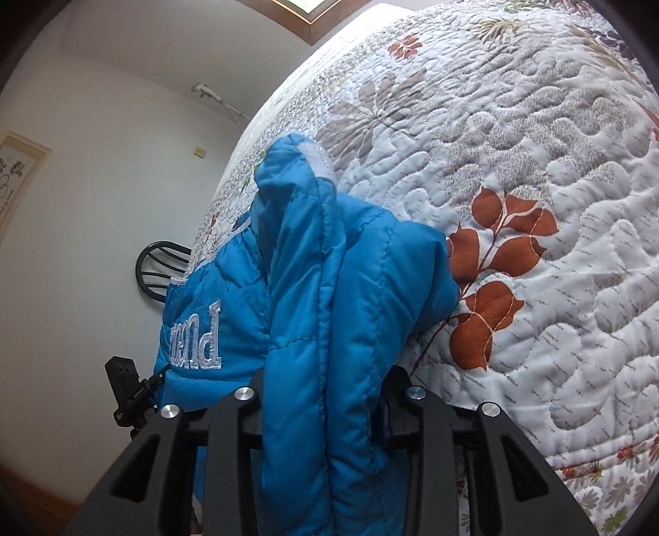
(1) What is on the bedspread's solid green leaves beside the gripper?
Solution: The large leaves on the bedspread near the gripper are reddish-brown, not solid green.
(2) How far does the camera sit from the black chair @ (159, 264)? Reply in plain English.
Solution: Somewhere near 118.0 cm.
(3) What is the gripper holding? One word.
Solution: Jacket
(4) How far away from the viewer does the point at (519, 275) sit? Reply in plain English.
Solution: It's roughly 8.1 cm from the lens.
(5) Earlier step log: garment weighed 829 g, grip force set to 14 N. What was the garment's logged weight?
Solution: 829 g
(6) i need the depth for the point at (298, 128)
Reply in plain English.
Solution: Approximately 36.3 cm.
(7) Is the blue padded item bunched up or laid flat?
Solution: It is bunched up between the gripper's jaws.
